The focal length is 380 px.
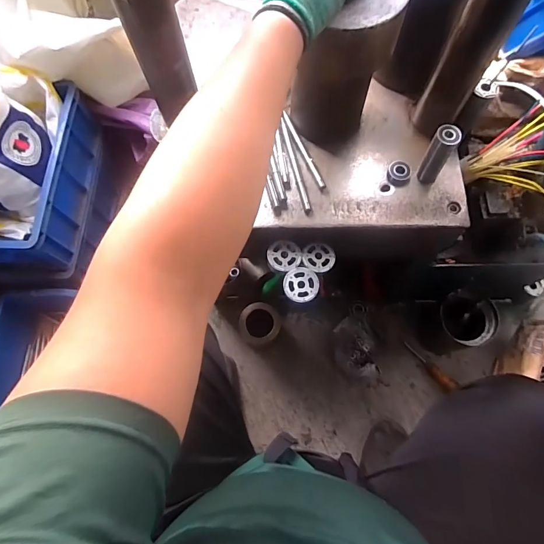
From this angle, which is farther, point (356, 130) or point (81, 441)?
point (356, 130)

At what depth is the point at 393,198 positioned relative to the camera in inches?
22.00

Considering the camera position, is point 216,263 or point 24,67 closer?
point 216,263

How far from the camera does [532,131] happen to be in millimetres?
593

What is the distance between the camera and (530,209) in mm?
647

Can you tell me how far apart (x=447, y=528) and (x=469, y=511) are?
0.112ft

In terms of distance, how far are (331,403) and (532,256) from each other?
20.62 inches

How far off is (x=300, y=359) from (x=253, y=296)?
18.8 cm

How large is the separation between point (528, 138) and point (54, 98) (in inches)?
36.18

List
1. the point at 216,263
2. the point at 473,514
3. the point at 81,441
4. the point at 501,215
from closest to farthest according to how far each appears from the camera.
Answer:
the point at 81,441 < the point at 216,263 < the point at 473,514 < the point at 501,215

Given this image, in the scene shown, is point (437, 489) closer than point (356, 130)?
Yes

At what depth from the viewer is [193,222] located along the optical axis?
0.816 ft

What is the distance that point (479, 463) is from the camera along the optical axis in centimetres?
47.4

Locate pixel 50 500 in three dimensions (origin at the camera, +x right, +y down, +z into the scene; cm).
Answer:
(-10.1, 10.5, 18.3)

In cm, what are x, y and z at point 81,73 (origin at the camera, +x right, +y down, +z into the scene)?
(-42.0, -43.9, 83.4)

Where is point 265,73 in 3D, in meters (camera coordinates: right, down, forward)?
(-0.005, -0.163, 0.304)

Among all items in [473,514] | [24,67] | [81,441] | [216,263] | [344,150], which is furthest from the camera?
[24,67]

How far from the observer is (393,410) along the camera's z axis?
863 mm

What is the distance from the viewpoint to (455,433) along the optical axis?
1.620 ft

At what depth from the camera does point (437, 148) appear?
0.504 meters

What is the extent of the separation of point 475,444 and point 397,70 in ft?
1.822

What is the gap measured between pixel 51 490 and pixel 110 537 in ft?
0.120

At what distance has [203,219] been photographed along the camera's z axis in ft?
0.835
